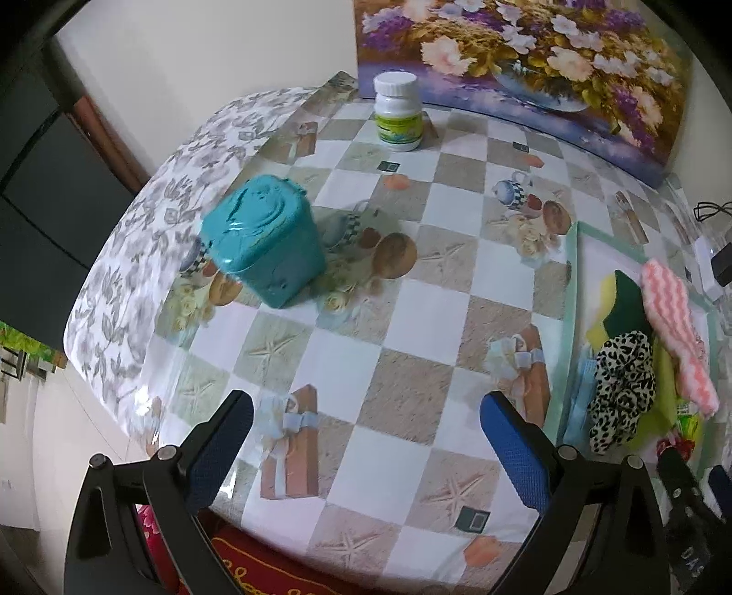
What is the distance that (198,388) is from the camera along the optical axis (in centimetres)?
23.1

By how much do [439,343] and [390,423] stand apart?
0.075m

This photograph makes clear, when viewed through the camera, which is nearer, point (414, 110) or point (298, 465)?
point (298, 465)

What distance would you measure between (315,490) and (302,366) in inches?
4.06

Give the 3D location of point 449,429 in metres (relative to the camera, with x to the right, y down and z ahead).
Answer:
(0.065, 0.088, 0.195)

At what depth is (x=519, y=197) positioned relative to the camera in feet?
0.886

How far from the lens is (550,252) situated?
9.45 inches

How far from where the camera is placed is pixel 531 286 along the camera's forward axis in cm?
23.0

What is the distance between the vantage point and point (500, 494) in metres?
0.165

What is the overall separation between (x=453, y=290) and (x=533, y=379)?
0.106 m

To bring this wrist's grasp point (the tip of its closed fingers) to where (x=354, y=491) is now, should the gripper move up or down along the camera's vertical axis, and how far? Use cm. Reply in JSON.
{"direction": "down", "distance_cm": 9.9}

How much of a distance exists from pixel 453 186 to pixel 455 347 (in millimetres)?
188

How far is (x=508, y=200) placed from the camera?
0.886 feet

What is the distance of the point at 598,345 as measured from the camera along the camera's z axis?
168 mm

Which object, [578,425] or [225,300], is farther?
[225,300]

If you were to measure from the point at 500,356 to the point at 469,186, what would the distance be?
19.7 cm

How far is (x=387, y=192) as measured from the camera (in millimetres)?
292

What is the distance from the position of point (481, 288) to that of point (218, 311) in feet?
0.837

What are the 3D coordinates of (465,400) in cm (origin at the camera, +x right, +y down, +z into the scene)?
(7.9, 6.8, 20.2)

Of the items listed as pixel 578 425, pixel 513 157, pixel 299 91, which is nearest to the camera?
pixel 578 425

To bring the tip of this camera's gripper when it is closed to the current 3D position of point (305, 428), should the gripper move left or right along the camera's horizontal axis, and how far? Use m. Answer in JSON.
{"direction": "left", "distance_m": 0.047}

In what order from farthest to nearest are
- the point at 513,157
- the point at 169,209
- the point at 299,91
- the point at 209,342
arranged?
the point at 299,91
the point at 169,209
the point at 513,157
the point at 209,342

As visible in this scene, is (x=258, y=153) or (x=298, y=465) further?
(x=258, y=153)

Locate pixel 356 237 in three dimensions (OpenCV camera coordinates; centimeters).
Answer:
(-0.8, -7.6, 27.2)

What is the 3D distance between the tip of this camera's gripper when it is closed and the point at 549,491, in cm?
9.4

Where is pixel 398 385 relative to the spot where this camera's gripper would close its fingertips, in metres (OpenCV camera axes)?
(0.027, 0.021, 0.083)

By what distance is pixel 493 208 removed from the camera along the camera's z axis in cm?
26.8
